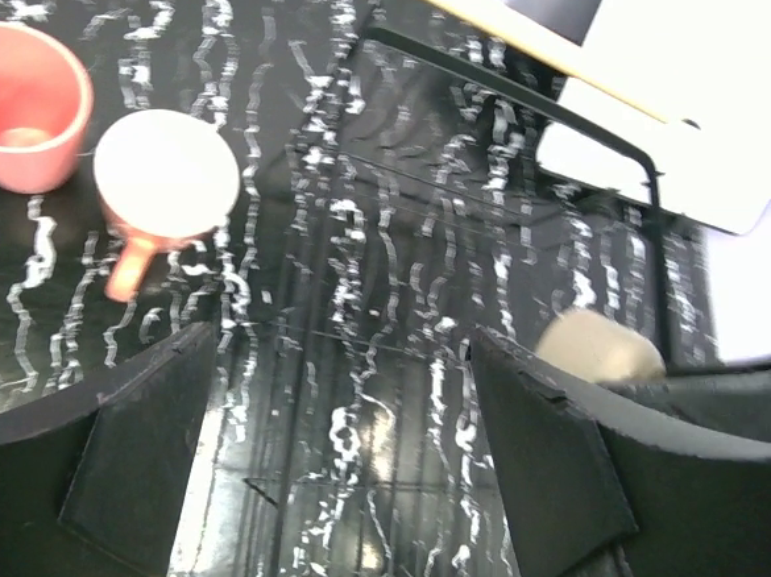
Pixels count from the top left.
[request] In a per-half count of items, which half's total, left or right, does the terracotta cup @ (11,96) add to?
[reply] left
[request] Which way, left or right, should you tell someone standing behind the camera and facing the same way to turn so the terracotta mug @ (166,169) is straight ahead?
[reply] left
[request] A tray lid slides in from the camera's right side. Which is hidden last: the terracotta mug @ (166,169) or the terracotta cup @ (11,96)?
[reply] the terracotta cup
